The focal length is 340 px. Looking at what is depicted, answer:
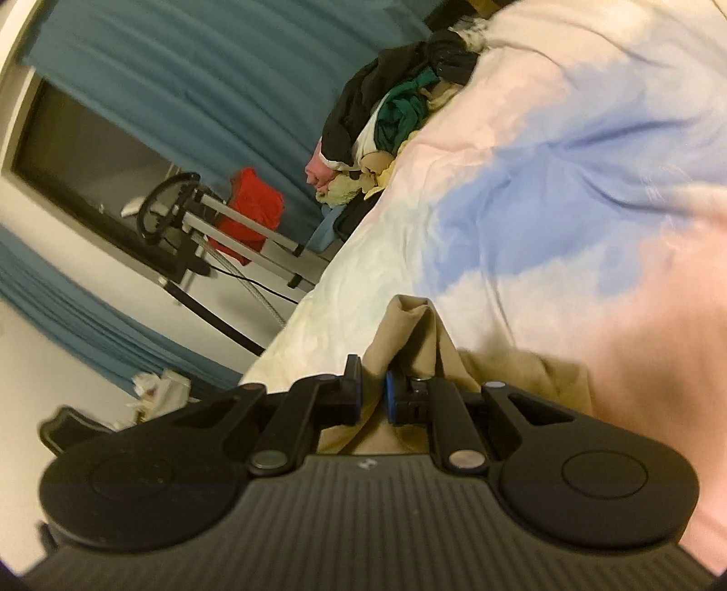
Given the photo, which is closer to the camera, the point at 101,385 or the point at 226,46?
the point at 226,46

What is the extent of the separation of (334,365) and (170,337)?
1725mm

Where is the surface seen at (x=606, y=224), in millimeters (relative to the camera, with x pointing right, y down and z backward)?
(153, -39, -177)

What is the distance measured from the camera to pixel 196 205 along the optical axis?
37.90 inches

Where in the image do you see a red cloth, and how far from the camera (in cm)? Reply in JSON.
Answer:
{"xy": [250, 214], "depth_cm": 107.5}

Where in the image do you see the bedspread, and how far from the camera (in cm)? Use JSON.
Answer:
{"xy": [523, 205], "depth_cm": 24.8}

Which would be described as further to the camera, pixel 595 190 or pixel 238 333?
pixel 238 333

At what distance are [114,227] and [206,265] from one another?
2.100ft

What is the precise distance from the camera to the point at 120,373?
155.0 cm

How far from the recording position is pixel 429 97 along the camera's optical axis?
0.929 m

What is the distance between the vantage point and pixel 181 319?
1662 mm

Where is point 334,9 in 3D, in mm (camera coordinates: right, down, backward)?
(-140, -1099, -1012)

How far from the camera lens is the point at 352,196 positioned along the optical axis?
1144 mm

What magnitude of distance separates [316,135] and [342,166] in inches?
13.52

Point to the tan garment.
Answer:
(411, 337)

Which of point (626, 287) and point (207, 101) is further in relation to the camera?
point (207, 101)

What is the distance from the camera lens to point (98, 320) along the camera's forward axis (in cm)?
142.9

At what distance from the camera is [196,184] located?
1014mm

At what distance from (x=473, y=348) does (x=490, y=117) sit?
0.261m

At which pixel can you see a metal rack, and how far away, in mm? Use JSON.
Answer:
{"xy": [191, 218], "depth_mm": 866}

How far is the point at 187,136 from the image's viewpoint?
3.831 feet
